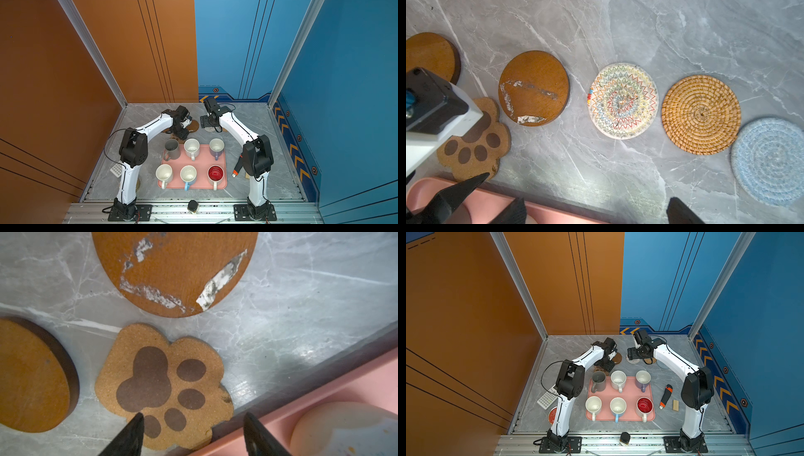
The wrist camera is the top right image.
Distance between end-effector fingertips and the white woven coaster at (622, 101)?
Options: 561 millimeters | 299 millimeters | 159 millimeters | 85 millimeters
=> 159 millimeters
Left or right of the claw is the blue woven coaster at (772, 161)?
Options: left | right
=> right
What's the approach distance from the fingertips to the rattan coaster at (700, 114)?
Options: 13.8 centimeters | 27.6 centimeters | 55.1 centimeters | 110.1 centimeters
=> 13.8 centimeters
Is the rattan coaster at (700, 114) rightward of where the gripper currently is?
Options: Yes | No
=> Yes
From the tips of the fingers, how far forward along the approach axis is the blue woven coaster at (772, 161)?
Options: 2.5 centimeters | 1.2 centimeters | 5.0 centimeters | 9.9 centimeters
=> 9.9 centimeters
